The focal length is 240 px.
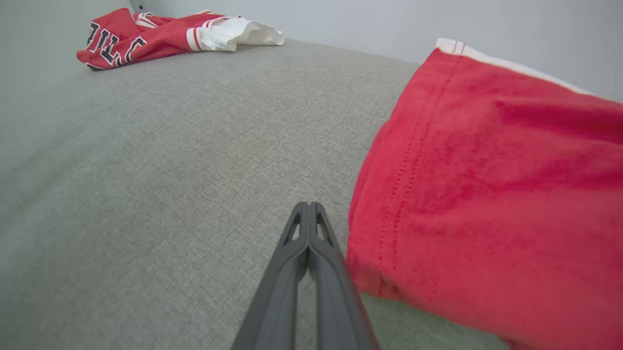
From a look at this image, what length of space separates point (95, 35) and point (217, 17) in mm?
183

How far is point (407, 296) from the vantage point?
0.083 m

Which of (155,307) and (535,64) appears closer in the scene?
(155,307)

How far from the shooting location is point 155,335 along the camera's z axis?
103mm

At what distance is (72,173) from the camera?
0.583ft

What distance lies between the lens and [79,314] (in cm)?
11.3

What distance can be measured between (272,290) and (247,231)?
0.071 m

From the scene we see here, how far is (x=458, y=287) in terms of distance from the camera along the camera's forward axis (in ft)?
0.261

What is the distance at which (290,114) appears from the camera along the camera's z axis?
194mm

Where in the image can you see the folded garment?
[486, 194]

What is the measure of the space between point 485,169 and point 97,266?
0.198 m

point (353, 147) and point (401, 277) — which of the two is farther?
point (353, 147)

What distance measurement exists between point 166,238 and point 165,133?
3.93 inches

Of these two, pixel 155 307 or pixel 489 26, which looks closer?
pixel 155 307

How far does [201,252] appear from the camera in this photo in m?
0.124

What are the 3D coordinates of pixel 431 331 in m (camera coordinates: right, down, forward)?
(0.047, 0.061, 0.092)

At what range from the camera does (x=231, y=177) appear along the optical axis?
15.3 cm

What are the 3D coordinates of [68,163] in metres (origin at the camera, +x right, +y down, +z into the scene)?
(-0.196, -0.010, 0.186)
